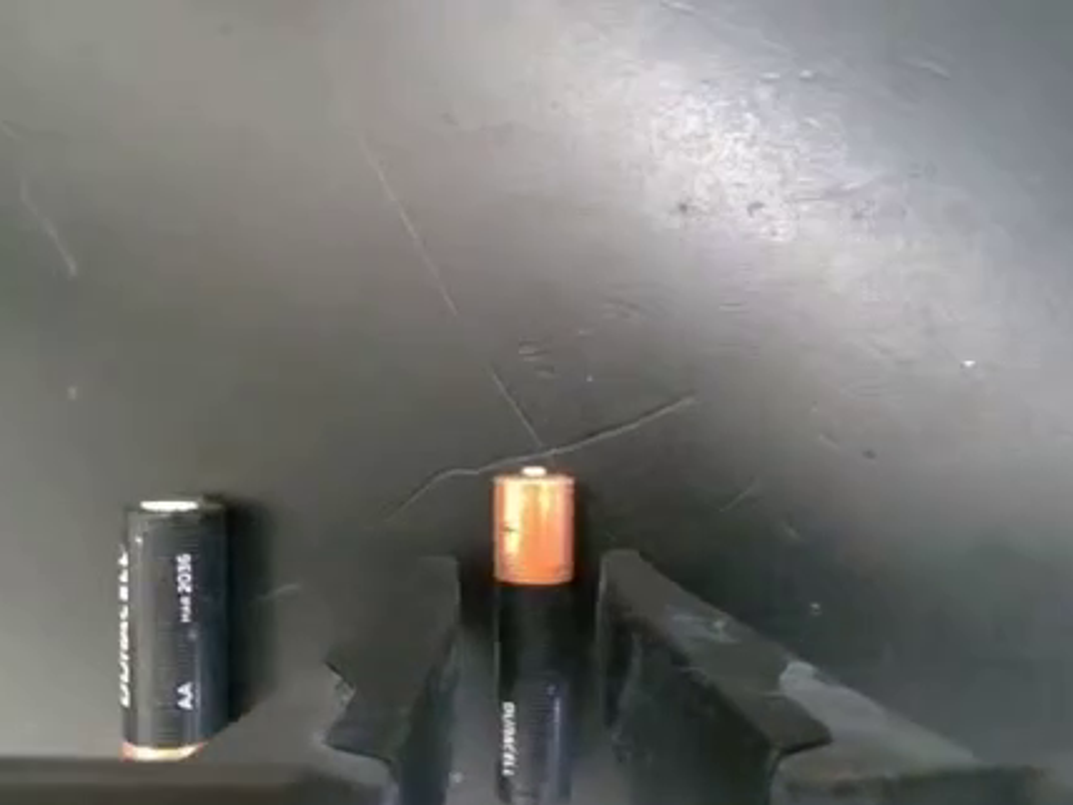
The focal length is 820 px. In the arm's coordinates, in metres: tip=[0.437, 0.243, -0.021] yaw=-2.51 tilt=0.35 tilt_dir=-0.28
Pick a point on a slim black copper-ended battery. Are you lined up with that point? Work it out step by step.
Slim black copper-ended battery: at (532, 625)
Spot straight below the gripper: (526, 593)
Offset right in the picture ≈ 0.004 m
Offset up in the picture ≈ 0.006 m, after correcting for the viewing angle (in raw pixels, the point is below the landing spot)
Picture right, in the arm's axes = (cos(yaw), sin(yaw)) = (cos(-2.51), sin(-2.51)) = (-0.807, -0.590)
Picture up, in the arm's axes = (-sin(yaw), cos(yaw)) = (0.590, -0.807)
Move = offset right · picture right + offset up · picture up = 0.004 · (-0.807, -0.590) + 0.006 · (0.590, -0.807) = (0.000, -0.007) m
New position = tip + move = (0.437, 0.243) + (0.000, -0.007) = (0.437, 0.236) m
Distance to move = √(0.000² + (-0.007)²) = 0.007 m
Lined up (within 0.02 m)? 0.007 < 0.02, so yes
